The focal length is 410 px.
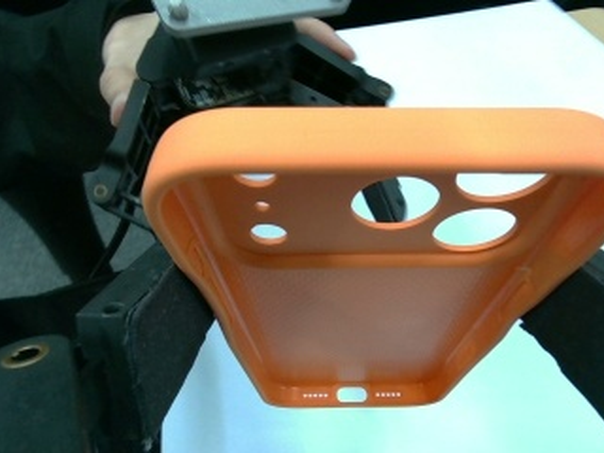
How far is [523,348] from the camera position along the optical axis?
25.4 centimetres

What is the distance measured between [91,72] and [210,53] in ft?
0.362

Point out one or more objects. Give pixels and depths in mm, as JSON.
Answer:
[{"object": "orange phone case", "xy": [385, 265], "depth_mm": 83}]

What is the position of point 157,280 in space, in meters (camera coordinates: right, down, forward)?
(-0.025, 0.009, 0.074)

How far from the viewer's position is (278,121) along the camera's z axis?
0.056 metres

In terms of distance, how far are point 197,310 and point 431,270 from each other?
0.165 feet

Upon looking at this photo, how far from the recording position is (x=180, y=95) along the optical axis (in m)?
0.176

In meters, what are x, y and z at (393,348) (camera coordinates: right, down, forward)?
(0.030, 0.040, 0.132)

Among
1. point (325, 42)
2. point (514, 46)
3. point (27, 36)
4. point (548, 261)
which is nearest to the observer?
point (548, 261)

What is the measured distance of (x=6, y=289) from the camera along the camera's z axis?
3.547ft

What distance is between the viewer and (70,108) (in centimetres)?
26.1

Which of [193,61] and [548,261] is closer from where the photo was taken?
[548,261]

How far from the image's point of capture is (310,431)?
0.239 metres

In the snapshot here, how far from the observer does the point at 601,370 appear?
0.229ft

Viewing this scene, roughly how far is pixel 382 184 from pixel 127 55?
136mm

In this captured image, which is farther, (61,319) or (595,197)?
(61,319)

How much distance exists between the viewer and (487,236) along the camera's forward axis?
0.308 m
